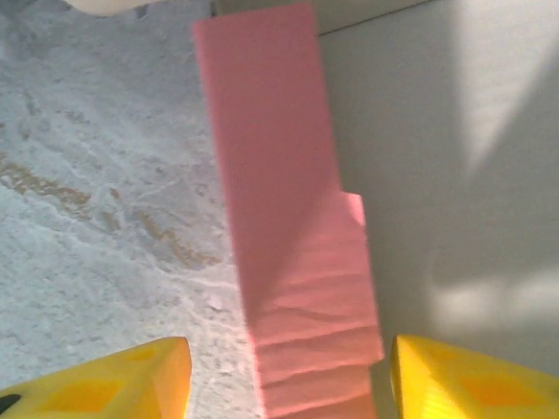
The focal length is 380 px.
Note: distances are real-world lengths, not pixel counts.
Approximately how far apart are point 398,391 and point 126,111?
0.12 m

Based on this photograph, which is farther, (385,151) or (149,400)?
(385,151)

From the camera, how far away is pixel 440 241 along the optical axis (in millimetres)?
105

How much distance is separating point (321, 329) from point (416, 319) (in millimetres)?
34

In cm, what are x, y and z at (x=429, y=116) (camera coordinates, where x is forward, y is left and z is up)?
(10.7, -4.3, 2.6)

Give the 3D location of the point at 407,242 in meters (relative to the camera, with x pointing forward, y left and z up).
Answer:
(0.108, -0.037, -0.009)

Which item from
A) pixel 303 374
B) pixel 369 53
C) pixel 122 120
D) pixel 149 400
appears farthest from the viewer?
pixel 122 120

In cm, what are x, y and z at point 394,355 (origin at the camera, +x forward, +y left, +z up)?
(9.0, -2.8, -3.5)

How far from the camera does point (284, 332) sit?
0.09 m

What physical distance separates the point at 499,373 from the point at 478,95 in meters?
0.07

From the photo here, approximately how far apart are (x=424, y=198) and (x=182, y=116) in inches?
3.20

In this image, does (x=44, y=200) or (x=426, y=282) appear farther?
(x=44, y=200)

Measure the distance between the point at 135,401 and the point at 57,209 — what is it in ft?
0.33

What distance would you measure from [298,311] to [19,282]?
0.12m

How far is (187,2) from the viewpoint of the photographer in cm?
12.7

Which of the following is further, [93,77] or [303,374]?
[93,77]

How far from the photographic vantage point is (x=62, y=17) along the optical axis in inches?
5.50

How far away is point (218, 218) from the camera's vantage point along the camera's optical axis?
12.3 centimetres

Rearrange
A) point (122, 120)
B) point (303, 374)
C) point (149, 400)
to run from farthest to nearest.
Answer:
point (122, 120), point (303, 374), point (149, 400)

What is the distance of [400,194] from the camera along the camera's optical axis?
4.27 inches

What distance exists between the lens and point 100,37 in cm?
13.5

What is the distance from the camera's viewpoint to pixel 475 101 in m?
0.10

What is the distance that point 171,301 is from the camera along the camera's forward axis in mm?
127
